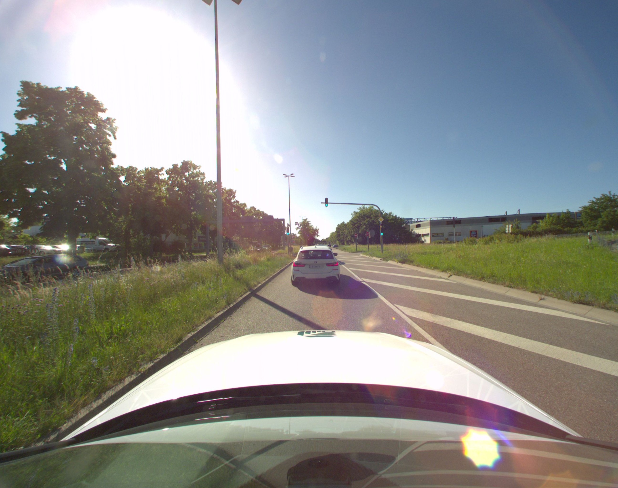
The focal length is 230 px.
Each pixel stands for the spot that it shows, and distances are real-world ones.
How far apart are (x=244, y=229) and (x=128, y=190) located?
47.7m

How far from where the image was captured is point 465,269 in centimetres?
984

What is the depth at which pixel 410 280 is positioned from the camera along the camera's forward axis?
932cm

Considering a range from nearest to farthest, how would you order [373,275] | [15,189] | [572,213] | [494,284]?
[494,284] → [373,275] → [15,189] → [572,213]

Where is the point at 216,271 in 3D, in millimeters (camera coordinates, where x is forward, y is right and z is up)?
(9018, -3785, -1134)

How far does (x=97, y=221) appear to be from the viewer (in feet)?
80.5

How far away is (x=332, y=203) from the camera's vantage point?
2326 centimetres

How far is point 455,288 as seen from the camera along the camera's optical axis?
7677 mm

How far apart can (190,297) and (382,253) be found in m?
20.0

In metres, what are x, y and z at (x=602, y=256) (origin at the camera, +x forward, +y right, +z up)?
(9.13, 11.44, -0.54)

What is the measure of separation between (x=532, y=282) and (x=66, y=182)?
32433 mm

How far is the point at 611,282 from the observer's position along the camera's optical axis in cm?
570

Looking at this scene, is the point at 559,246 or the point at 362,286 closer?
the point at 362,286

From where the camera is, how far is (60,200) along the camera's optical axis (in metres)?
20.2

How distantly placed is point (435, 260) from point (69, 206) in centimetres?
3055

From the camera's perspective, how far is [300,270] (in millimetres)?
7832

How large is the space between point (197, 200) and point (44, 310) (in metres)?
42.7

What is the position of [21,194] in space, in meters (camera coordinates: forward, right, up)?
(17.61, -22.25, 3.60)

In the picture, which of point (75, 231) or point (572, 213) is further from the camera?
point (572, 213)

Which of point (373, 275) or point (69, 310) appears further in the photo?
point (373, 275)

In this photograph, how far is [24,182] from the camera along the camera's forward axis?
56.5 ft

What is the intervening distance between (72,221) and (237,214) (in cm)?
3976

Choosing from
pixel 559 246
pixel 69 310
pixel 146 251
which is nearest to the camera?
pixel 69 310
